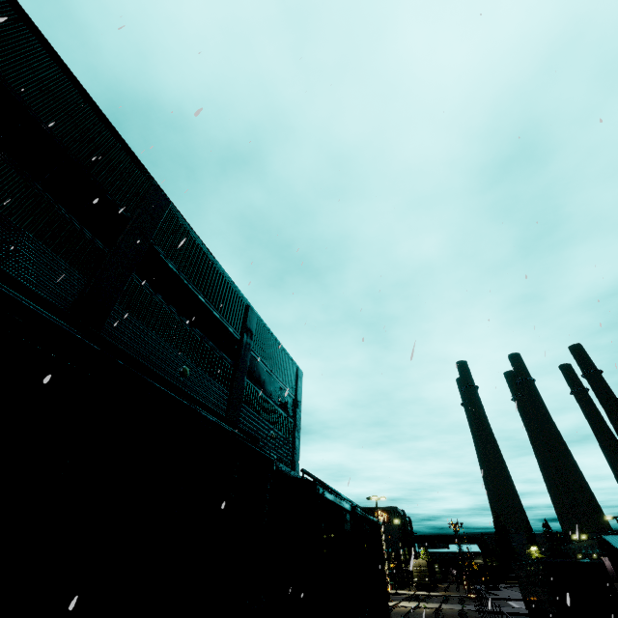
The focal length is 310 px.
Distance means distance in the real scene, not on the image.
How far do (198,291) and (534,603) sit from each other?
2868cm

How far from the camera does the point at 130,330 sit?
33.7ft

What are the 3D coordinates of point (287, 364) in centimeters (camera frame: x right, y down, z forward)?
(-159, 407, 2262)

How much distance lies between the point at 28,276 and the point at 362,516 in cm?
1425

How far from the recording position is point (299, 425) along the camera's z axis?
22.0 m

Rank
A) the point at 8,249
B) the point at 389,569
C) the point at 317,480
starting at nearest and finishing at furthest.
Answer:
the point at 8,249
the point at 317,480
the point at 389,569

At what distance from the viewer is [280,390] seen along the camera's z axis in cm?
2088

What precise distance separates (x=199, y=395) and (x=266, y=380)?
6.63 metres

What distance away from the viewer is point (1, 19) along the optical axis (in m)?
3.76

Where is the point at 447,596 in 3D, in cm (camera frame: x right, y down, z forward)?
(2052, 4253, 4575)

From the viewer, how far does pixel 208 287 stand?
1502 cm

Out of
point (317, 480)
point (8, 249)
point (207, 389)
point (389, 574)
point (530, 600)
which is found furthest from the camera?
point (389, 574)

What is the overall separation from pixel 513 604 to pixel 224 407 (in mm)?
50092

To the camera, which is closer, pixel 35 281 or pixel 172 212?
pixel 35 281

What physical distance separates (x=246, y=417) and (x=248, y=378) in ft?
6.81

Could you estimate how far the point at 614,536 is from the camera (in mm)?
52844

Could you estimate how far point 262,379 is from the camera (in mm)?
18672

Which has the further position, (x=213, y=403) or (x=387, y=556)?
(x=387, y=556)

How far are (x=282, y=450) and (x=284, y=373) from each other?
16.4 feet

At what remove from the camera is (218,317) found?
1535 cm

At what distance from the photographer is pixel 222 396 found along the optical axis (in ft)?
47.0

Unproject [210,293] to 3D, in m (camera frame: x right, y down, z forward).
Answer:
(-4.81, -0.78, 15.16)

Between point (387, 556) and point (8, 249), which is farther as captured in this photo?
point (387, 556)
